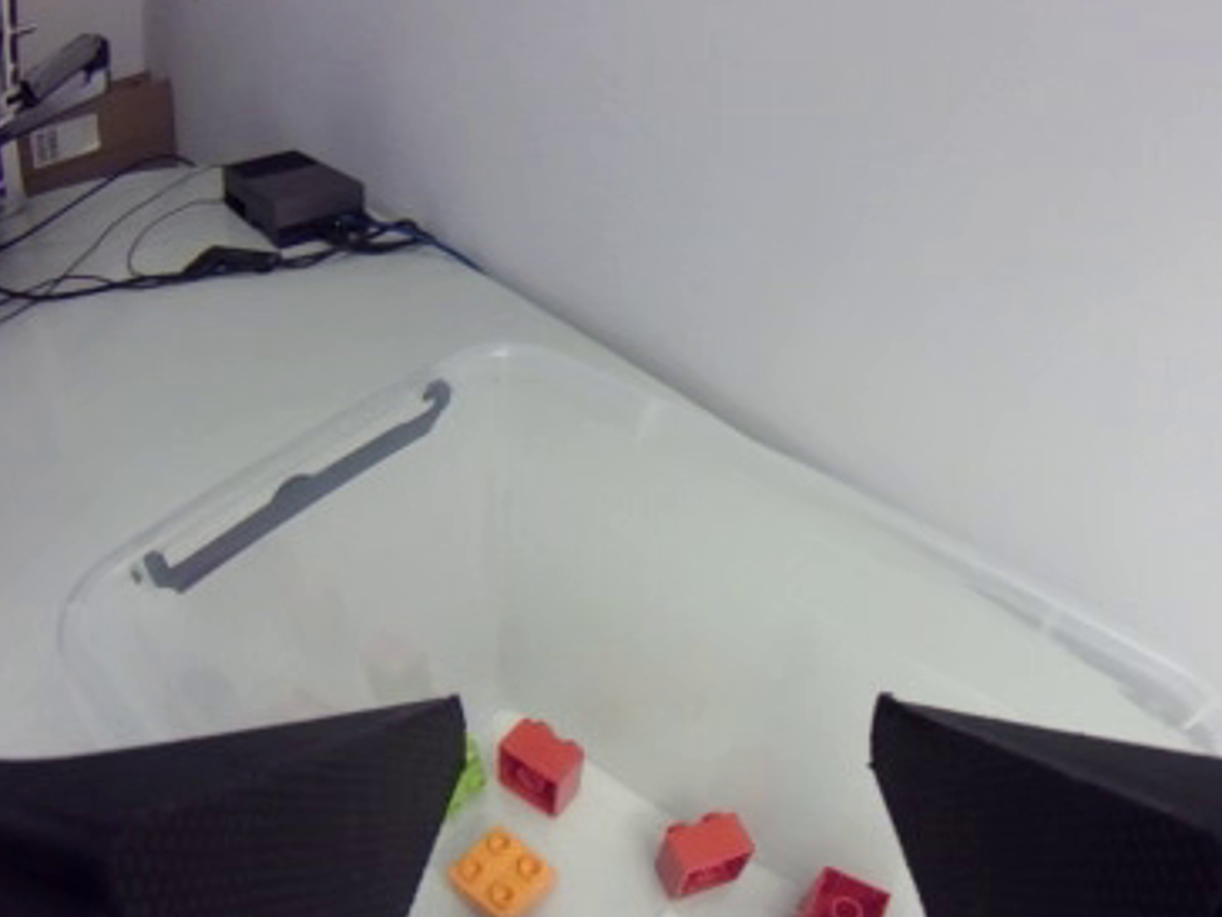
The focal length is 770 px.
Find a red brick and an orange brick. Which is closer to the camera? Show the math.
Red brick: pixel (532, 764), depth ≈ 29.6 cm
Orange brick: pixel (505, 868), depth ≈ 26.8 cm
Comparison: 26.8 < 29.6
Closer to the camera: orange brick
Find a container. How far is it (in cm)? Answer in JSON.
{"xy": [807, 505], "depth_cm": 22.8}
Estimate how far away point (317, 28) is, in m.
0.817
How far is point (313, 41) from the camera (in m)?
0.835
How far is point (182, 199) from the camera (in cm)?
85.9
